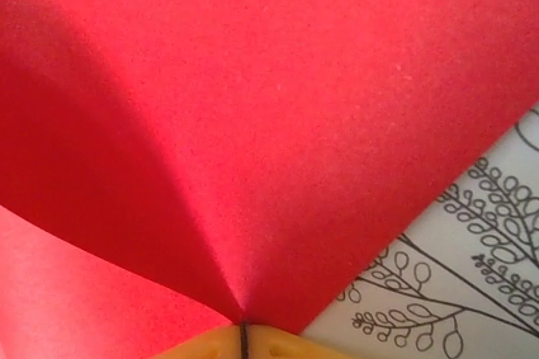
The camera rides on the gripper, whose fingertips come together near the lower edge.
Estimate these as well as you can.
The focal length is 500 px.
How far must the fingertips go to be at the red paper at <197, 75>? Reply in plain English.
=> Measured from the fingertips, the red paper at <197, 75> is 5.2 centimetres away.
